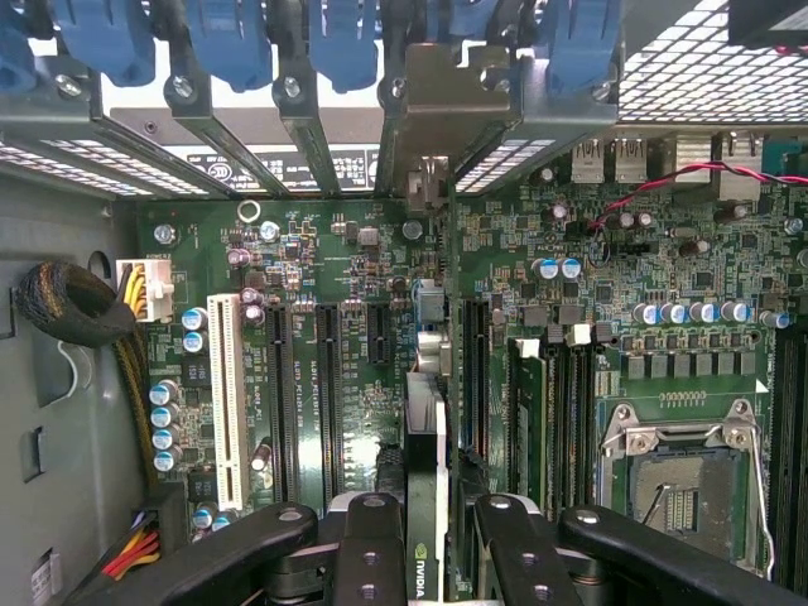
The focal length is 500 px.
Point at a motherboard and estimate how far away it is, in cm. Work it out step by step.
Position in the image: (601, 360)
Endpoints: (150, 369), (774, 380)
Span in the image = √((774 − 150)² + (380 − 369)²) = 624 px
True span ≈ 27.3 cm
Distance = focal length × true span ÷ span in the image = 500 × 27.3 ÷ 624 = 21.9 cm
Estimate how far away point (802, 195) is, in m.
0.219
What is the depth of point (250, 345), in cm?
20.4
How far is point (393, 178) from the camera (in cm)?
16.1
